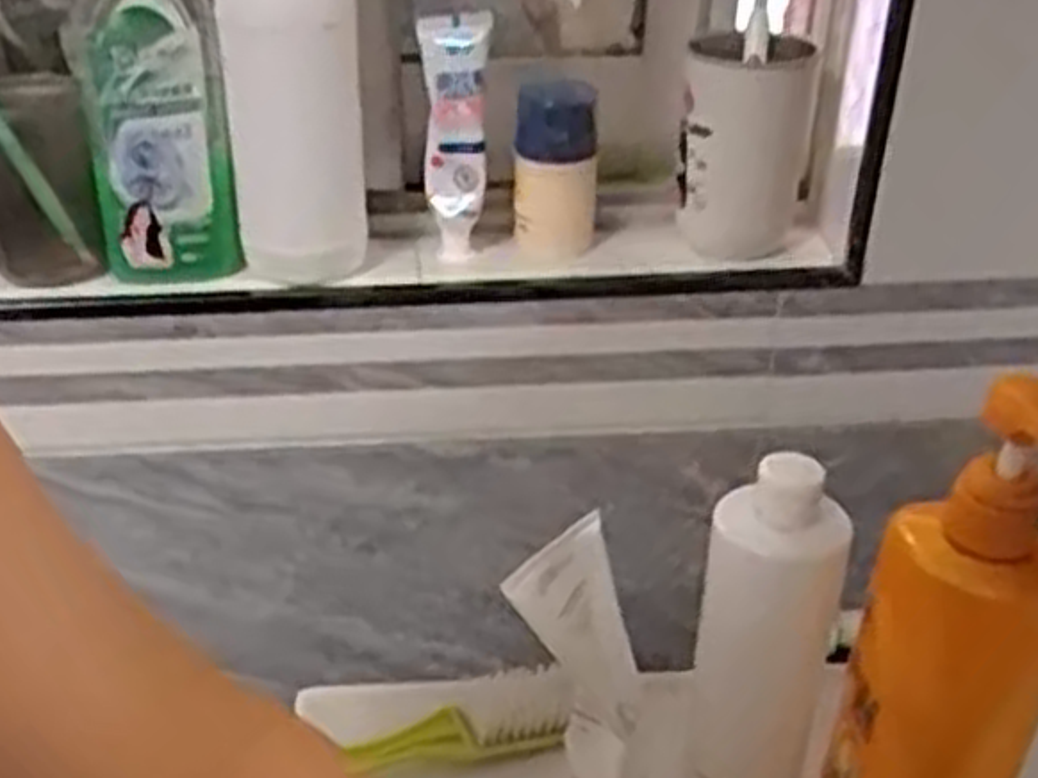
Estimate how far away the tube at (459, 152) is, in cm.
79.4
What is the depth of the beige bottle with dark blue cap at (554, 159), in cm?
83.4
